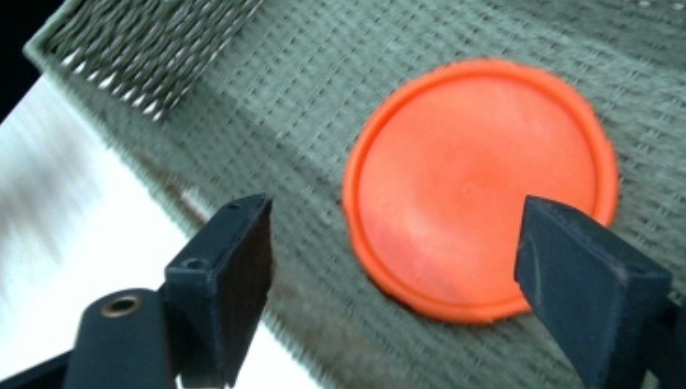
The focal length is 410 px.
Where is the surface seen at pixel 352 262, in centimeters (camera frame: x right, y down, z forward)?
(0.6, 4.3, 26.0)

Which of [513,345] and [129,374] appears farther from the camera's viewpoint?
[513,345]

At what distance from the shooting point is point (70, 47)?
283mm

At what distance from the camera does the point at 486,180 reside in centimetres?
22.6

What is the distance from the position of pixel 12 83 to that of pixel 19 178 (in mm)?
192

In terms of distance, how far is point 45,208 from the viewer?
1.338 feet

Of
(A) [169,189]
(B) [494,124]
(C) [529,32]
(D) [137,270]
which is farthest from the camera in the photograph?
(D) [137,270]

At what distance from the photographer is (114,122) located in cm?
23.9

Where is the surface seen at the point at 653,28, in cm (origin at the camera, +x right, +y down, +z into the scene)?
(18.3, -9.8, 23.2)

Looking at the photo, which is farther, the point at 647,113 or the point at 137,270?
the point at 137,270

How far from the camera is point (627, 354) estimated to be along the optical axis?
66mm

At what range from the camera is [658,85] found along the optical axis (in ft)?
0.728

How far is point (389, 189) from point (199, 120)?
0.193 m

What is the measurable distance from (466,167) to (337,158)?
94mm

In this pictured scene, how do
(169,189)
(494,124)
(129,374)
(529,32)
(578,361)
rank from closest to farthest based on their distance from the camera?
(129,374), (578,361), (169,189), (494,124), (529,32)

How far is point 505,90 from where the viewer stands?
0.234 meters

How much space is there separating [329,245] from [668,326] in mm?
216

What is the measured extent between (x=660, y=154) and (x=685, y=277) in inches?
2.58

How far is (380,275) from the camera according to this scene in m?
0.230

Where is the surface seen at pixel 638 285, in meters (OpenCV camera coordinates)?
(0.047, 0.014, 0.063)

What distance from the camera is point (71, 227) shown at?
0.384 meters

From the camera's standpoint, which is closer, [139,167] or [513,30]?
[139,167]

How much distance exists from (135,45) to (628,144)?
34.0cm
